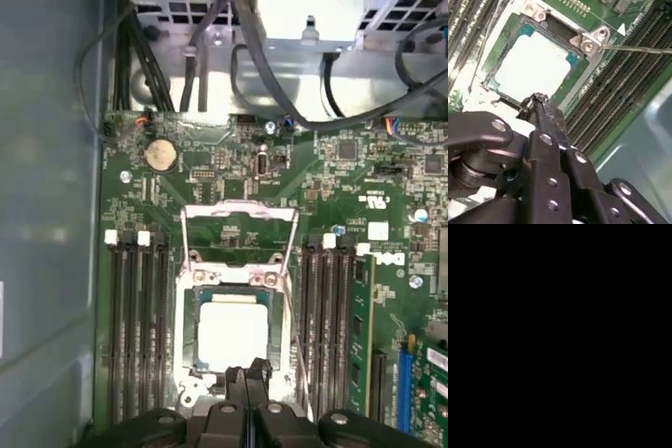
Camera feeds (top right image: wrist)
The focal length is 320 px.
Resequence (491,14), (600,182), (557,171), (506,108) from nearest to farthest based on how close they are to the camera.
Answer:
(557,171)
(600,182)
(491,14)
(506,108)

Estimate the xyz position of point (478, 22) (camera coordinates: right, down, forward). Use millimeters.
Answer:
(-55, -61, 215)

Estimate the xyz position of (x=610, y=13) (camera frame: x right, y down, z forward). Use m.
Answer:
(0.033, -0.066, 0.227)

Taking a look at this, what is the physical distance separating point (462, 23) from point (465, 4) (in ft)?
0.041

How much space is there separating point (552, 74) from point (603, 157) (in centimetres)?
8.7

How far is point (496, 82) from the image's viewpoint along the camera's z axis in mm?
232

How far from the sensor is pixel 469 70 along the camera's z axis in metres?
0.228

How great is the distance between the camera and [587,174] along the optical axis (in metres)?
0.123

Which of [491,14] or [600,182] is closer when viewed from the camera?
[600,182]

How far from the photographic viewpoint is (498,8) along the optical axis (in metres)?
0.214

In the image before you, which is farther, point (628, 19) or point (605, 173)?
point (605, 173)

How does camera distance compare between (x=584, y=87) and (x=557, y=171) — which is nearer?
(x=557, y=171)

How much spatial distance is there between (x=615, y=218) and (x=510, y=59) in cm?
15.3

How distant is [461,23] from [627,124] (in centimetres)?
14.9

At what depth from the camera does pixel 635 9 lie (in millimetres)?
228

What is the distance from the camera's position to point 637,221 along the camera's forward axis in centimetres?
11.4

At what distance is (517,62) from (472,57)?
3.3 centimetres

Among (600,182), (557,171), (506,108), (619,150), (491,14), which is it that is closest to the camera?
(557,171)

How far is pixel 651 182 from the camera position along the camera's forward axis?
0.701 ft

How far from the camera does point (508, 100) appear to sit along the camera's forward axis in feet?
0.789

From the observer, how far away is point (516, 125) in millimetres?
143

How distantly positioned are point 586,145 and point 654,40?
0.094 metres

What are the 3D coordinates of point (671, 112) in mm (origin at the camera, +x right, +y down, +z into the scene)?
(79, 1, 239)
